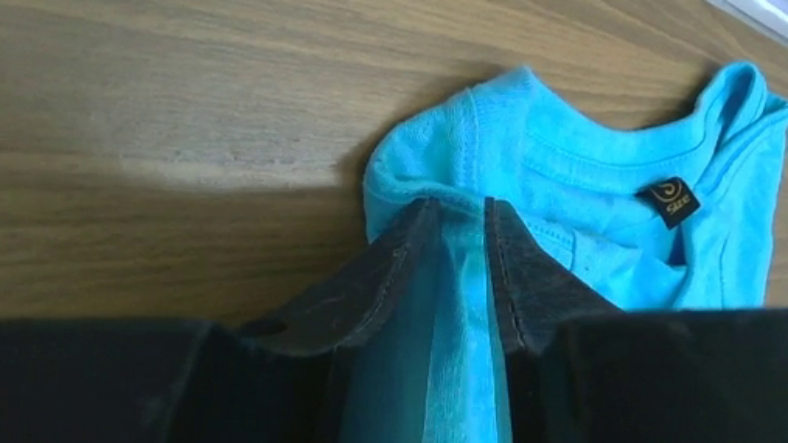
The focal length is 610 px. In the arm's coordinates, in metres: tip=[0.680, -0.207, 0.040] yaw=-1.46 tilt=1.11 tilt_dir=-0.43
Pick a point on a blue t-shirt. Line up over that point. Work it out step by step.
Blue t-shirt: pixel (505, 140)
Spot straight below the gripper: (460, 208)
Gap right in the image ≈ 0.015 m
Gap up in the image ≈ 0.016 m
Image right, in the arm's axes = (cos(yaw), sin(yaw)) = (cos(-1.46), sin(-1.46)) = (0.111, -0.994)
Image up, in the arm's axes = (-sin(yaw), cos(yaw)) = (0.994, 0.111)
Move = gap right × image right + gap up × image up = 0.015 × (0.111, -0.994) + 0.016 × (0.994, 0.111) = (0.018, -0.013) m
Goal = tip + move = (0.680, -0.207) + (0.018, -0.013) = (0.698, -0.220) m
Distance to move = √(0.018² + (-0.013)²) = 0.022 m
Lined up already (within 0.02 m)? 0.022 ≥ 0.02, so no
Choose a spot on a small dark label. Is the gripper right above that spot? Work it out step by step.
Small dark label: pixel (669, 196)
Spot straight below the gripper: (460, 208)
Gap right in the image ≈ 0.100 m
Gap up in the image ≈ -0.005 m
Image right, in the arm's axes = (cos(yaw), sin(yaw)) = (cos(-1.46), sin(-1.46)) = (0.111, -0.994)
Image up, in the arm's axes = (-sin(yaw), cos(yaw)) = (0.994, 0.111)
Move = gap right × image right + gap up × image up = 0.100 × (0.111, -0.994) + (-0.005) × (0.994, 0.111) = (0.006, -0.100) m
Goal = tip + move = (0.680, -0.207) + (0.006, -0.100) = (0.686, -0.307) m
Distance to move = √(0.006² + (-0.100)²) = 0.100 m
Lined up (within 0.02 m)? 0.100 ≥ 0.02, so no
